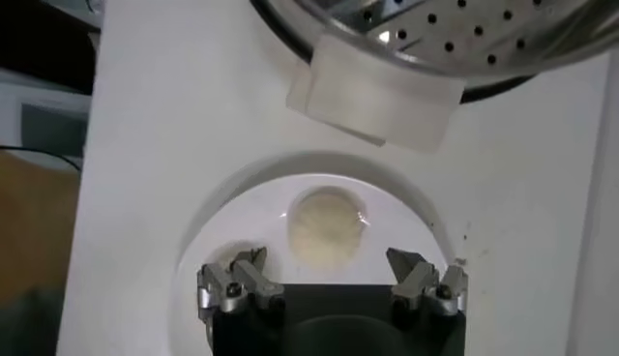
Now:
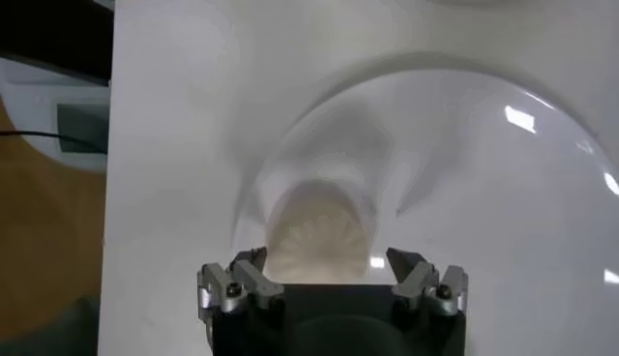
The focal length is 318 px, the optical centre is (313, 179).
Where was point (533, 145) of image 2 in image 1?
[397, 227]
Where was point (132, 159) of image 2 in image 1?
[101, 208]
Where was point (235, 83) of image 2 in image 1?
[188, 158]
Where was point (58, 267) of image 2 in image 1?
[10, 257]
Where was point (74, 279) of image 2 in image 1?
[27, 269]
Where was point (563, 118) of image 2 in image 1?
[416, 212]
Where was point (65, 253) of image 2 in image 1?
[19, 244]
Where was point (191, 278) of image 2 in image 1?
[142, 302]
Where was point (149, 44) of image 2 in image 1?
[122, 120]
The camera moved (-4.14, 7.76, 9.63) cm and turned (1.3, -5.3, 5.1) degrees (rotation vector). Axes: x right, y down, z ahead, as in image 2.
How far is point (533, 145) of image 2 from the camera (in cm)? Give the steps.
Same point in image 1: (397, 227)
Lens distortion: small
Corrected for the turn = (397, 227) rotated by (-1.3, 5.3, -5.1) degrees = (434, 227)
Parallax in x = 434 - 533 = -99 px
Pixels from centre = 434 - 313 = 121 px
Depth = (focal length · move right - pixels from centre · move ahead) / parallax = (318 · (-4.14) - 121 · 9.63) / (-99) = (-1316.52 - 1165.23) / (-99) = -2481.75 / (-99) = 25.1 cm
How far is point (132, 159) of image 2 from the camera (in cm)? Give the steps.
Same point in image 1: (101, 208)
Lens distortion: small
Corrected for the turn = (101, 208) rotated by (-1.3, 5.3, -5.1) degrees = (144, 230)
Parallax in y = 230 - 159 = 71 px
Pixels from centre = 230 - 179 = 51 px
Depth = (focal length · move down - pixels from centre · move ahead) / parallax = (318 · 7.76 - 51 · 9.63) / 71 = (2467.68 - 491.13) / 71 = 1976.55 / 71 = 27.8 cm
